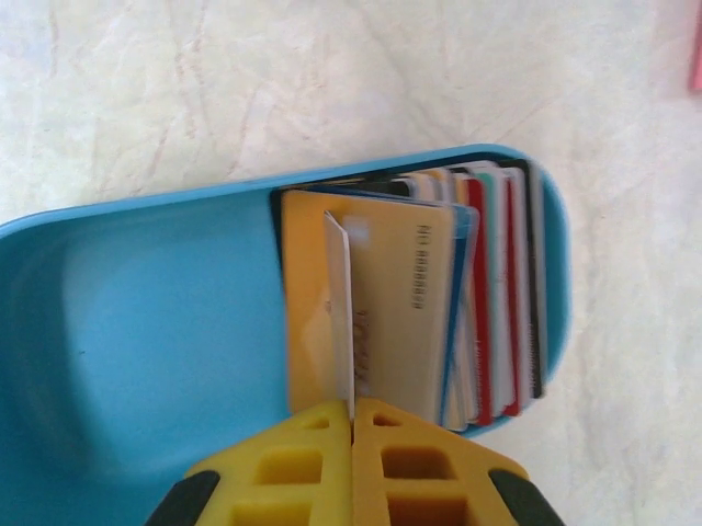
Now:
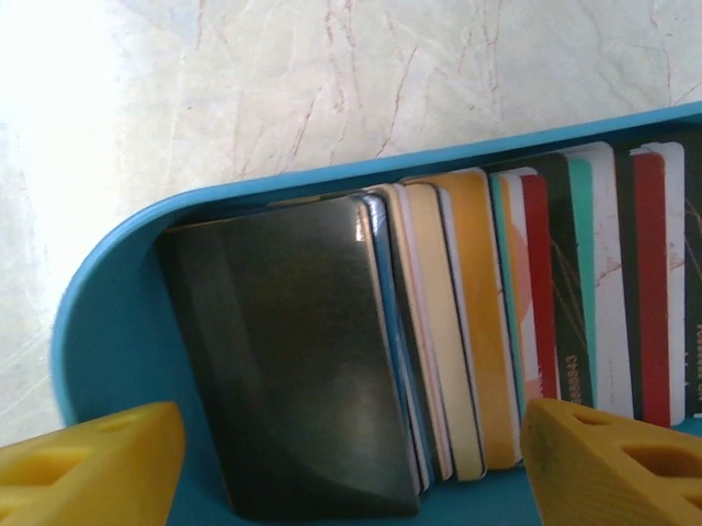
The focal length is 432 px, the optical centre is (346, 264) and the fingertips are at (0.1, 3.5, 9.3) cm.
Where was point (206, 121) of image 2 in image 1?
[64, 142]
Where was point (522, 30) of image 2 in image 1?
[345, 77]
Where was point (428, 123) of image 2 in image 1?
[270, 149]
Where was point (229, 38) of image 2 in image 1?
[85, 70]
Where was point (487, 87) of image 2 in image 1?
[318, 121]
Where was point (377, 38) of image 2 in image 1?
[223, 78]
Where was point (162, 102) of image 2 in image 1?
[18, 123]
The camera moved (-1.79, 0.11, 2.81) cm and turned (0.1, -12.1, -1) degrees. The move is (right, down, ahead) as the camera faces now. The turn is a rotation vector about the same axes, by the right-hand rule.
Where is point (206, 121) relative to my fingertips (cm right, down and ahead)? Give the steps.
Same point in image 1: (64, 142)
Lens distortion: small
With the camera's turn undone = (64, 142) rotated by (-0.1, 12.1, 1) degrees = (182, 152)
Parallax in y = 152 - 121 = 31 px
Pixels from centre = 152 - 264 = -112 px
Depth = (focal length * move down - pixels from centre * move ahead) / parallax = (432 * 0.11 - (-112) * 2.81) / 31 = (47.52 - (-314.72)) / 31 = 362.24 / 31 = 11.7 cm
Right of the camera = (x - centre x) * depth / focal length = (206 - 346) * 11.7 / 432 = -3.8 cm
Down from the camera = (y - centre y) * depth / focal length = (121 - 264) * 11.7 / 432 = -3.9 cm
Offset = (right, down, depth) - fingertips = (-3.8, -3.9, 11.7) - (0.1, 3.5, 9.3) = (-3.9, -7.4, 2.4) cm
Would closing now pinch that exact spot? no
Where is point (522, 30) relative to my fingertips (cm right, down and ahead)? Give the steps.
Same point in image 1: (345, 77)
Lens distortion: small
With the camera's turn undone = (345, 77) rotated by (-0.1, 12.1, 1) degrees = (441, 74)
Parallax in x = 441 - 522 = -81 px
Pixels from centre = 441 - 346 = 95 px
Depth = (focal length * move right - pixels from centre * move ahead) / parallax = (432 * (-1.79) - 95 * 2.81) / (-81) = (-773.28 - 266.95) / (-81) = -1040.23 / (-81) = 12.8 cm
Right of the camera = (x - centre x) * depth / focal length = (522 - 346) * 12.8 / 432 = 5.2 cm
Down from the camera = (y - centre y) * depth / focal length = (30 - 264) * 12.8 / 432 = -6.9 cm
Offset = (right, down, depth) - fingertips = (5.2, -6.9, 12.8) - (0.1, 3.5, 9.3) = (5.1, -10.4, 3.5) cm
Would closing now pinch that exact spot? no
